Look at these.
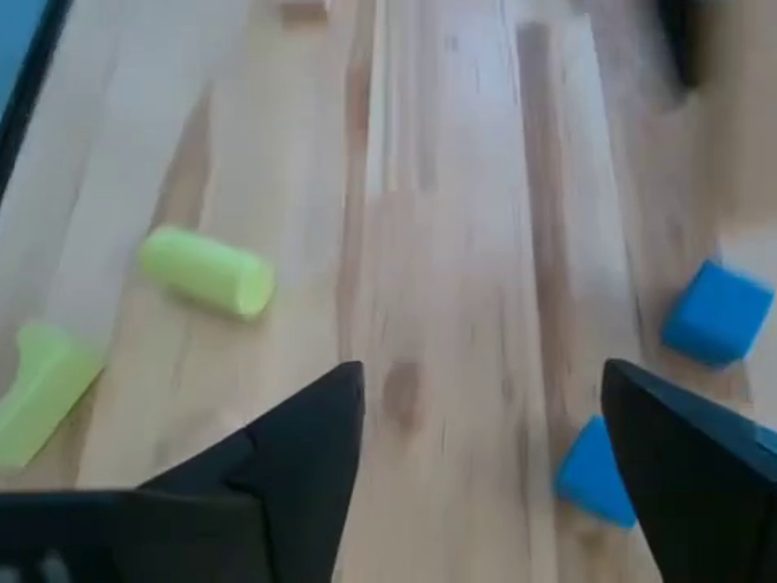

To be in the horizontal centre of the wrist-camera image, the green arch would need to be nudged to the right.
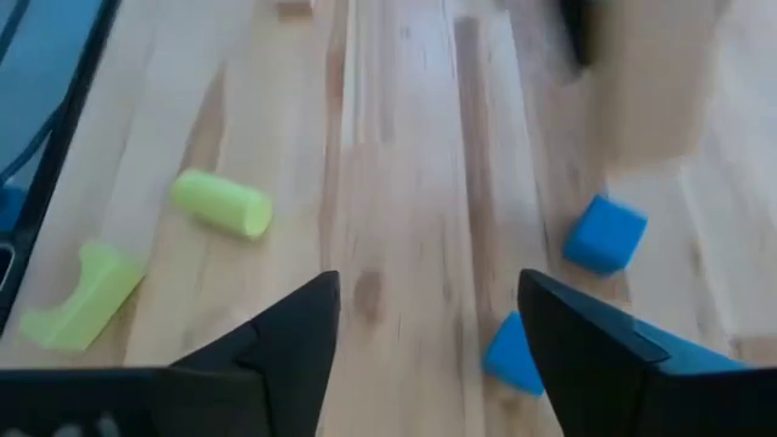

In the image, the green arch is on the left.
